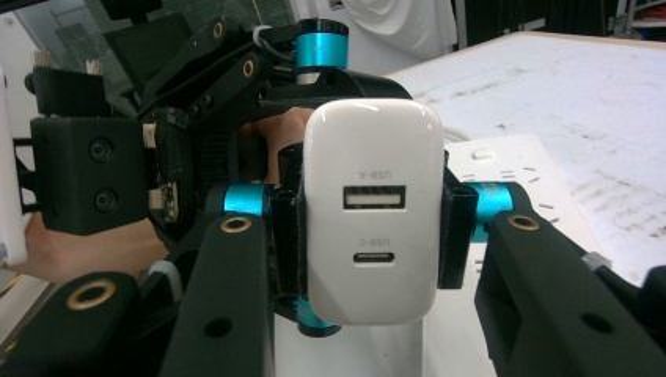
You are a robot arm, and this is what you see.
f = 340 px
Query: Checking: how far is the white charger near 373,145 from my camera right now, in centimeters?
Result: 8.5 cm.
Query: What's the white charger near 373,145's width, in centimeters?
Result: 3.4 cm.
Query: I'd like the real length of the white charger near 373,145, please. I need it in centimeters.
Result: 5.8 cm.
